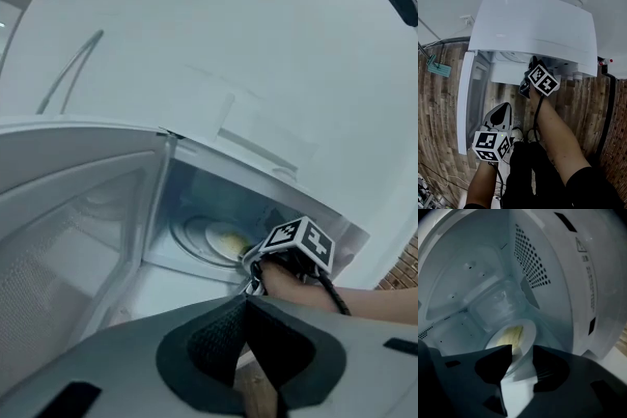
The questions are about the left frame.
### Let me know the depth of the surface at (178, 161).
0.228 meters

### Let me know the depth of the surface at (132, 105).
0.472 meters

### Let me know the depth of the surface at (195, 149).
0.211 meters

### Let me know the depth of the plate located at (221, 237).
0.380 meters

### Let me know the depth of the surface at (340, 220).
0.231 meters

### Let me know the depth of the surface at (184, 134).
0.205 meters

